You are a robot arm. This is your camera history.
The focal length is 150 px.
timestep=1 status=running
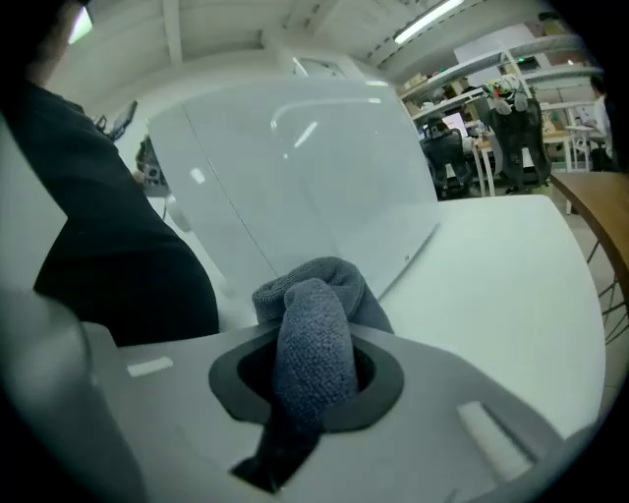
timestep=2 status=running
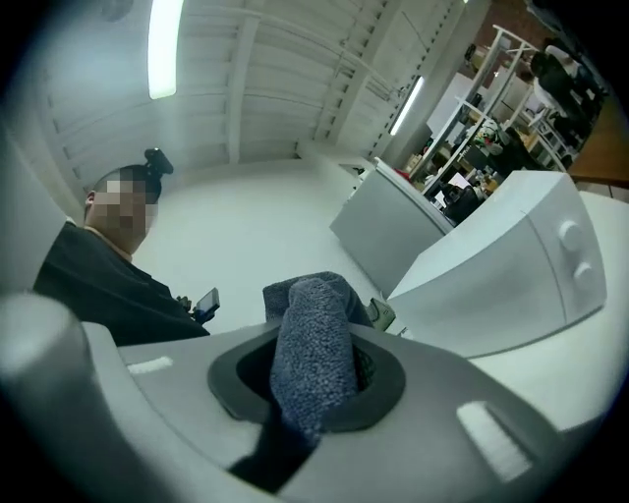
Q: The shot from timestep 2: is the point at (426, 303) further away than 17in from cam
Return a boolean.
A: False
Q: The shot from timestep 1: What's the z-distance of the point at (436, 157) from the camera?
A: 46in or so.
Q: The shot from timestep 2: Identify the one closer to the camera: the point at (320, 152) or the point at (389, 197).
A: The point at (389, 197) is closest.
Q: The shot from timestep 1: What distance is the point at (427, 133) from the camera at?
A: The point at (427, 133) sits about 45in away.
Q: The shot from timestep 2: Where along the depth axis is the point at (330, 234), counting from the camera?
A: 45in from the camera.
